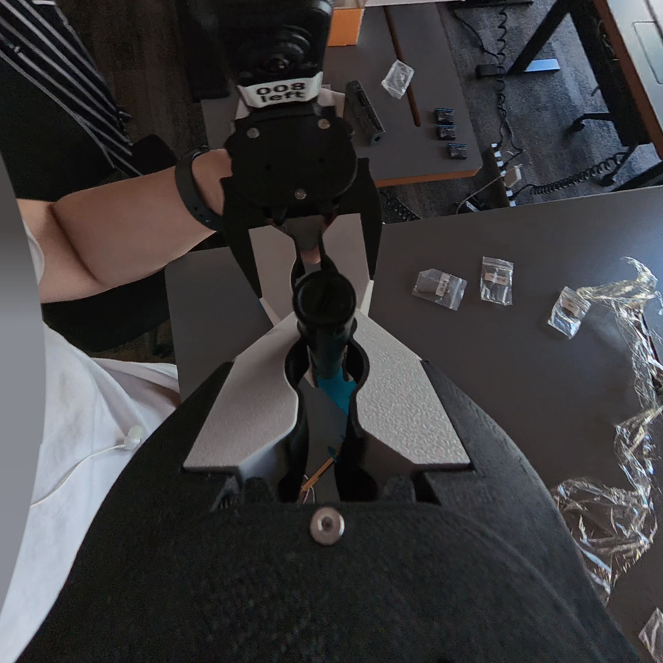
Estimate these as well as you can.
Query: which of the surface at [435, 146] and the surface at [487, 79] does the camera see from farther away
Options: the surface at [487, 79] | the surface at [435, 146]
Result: the surface at [487, 79]
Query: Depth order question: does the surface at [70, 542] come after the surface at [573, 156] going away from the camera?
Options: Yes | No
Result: No
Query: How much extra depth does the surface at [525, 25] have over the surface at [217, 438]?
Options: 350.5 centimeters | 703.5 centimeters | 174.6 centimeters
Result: 174.6 centimeters
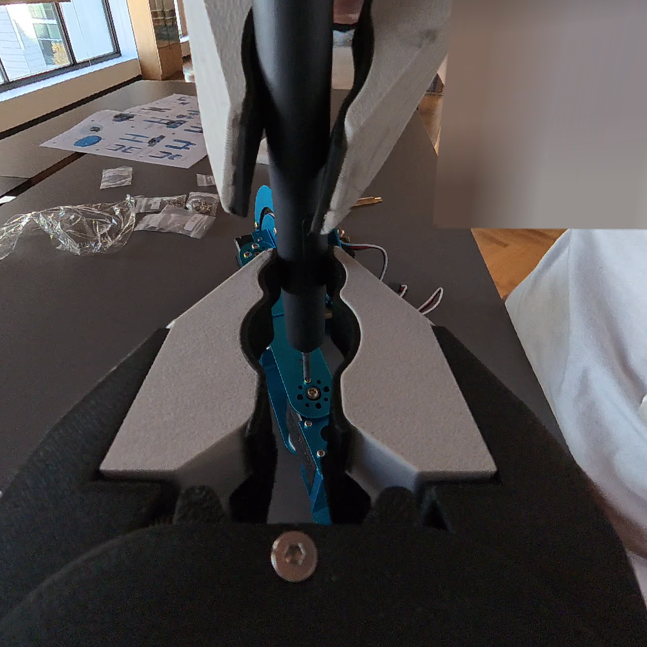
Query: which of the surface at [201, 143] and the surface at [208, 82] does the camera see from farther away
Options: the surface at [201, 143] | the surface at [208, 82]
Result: the surface at [201, 143]
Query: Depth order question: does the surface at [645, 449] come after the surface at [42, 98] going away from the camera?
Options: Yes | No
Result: No
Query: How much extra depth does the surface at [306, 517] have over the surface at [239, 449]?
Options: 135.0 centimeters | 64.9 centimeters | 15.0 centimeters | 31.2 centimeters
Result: 15.0 centimeters
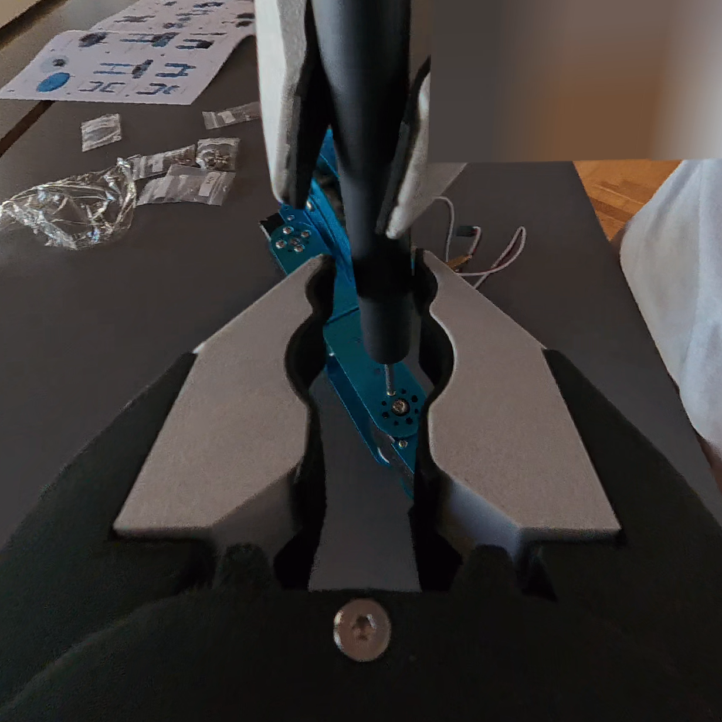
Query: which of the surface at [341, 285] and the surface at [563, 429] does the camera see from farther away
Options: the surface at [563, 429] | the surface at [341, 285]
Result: the surface at [341, 285]
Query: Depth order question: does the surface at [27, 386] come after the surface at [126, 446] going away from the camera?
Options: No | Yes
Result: Yes
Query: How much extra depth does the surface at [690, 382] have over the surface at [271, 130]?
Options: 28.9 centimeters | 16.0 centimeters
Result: 16.0 centimeters
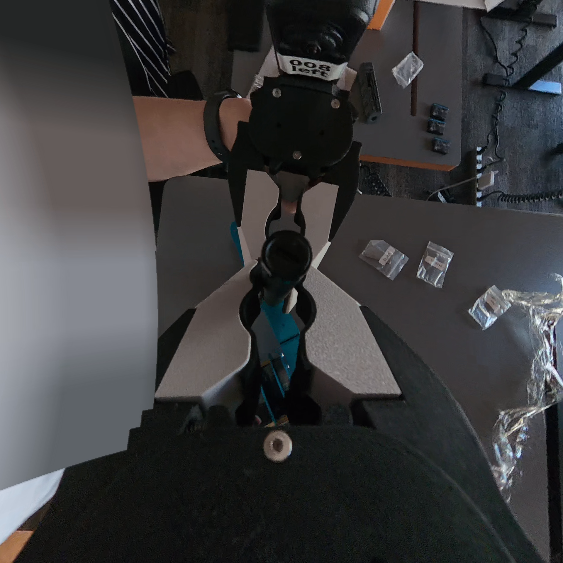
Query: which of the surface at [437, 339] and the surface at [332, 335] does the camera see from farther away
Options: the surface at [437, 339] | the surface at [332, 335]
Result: the surface at [437, 339]
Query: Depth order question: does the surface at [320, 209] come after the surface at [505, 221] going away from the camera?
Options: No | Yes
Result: No
